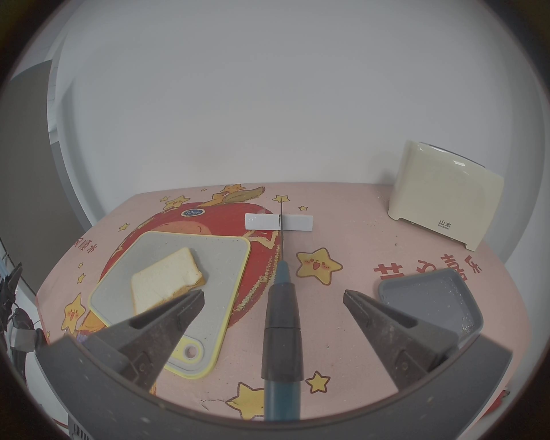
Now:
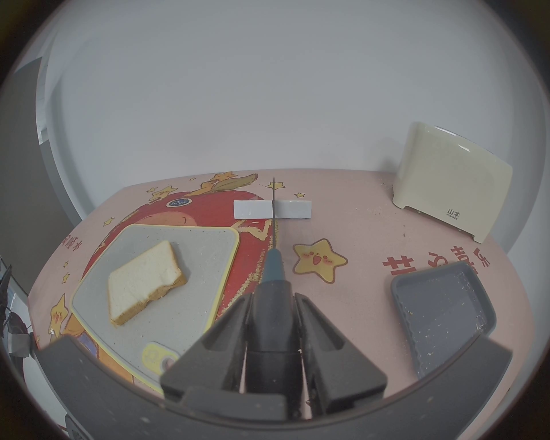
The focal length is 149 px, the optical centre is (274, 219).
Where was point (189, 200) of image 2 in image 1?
[202, 211]
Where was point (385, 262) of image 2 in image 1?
[376, 268]
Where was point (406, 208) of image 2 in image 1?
[400, 220]
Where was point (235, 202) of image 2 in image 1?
[246, 214]
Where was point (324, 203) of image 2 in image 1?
[324, 216]
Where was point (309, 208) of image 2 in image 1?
[310, 222]
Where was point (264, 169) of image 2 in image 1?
[270, 182]
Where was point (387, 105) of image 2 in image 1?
[385, 122]
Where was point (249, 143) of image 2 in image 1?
[257, 158]
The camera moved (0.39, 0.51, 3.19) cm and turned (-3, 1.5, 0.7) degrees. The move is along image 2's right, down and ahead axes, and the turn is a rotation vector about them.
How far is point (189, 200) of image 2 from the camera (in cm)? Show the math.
Same point in image 1: (202, 211)
Lens distortion: too large to triangulate
Depth ≈ 27.5 cm
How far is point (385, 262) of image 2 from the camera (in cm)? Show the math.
Same point in image 1: (376, 268)
Lens distortion: too large to triangulate
Depth ≈ 13.9 cm
